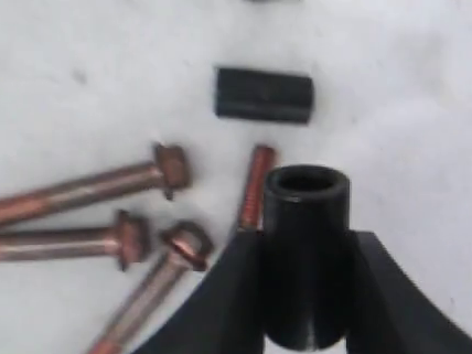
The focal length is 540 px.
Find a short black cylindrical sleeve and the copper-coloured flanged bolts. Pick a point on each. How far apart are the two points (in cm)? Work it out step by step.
Short black cylindrical sleeve: at (307, 207), depth ≈ 10.3 cm
Copper-coloured flanged bolts: at (79, 195), depth ≈ 19.3 cm
Difference across the image ≈ 7.9 cm
Depth difference = 19.3 − 10.3 = 9.0 cm
Straight-line distance = √(difference across the image² + depth difference²) = √(7.9² + 9.0²) = 12.0 cm
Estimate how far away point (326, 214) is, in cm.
10.4
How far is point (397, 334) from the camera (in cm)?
7.7
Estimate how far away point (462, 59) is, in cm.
21.9
